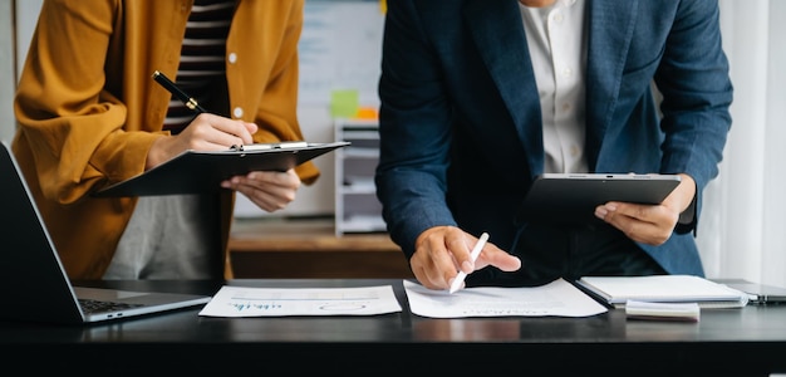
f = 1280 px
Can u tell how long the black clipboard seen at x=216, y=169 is 0.32m
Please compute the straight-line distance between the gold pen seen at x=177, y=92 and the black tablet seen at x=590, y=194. 0.57m
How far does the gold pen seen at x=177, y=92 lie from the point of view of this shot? 1.72m
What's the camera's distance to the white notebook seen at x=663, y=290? 1.54m
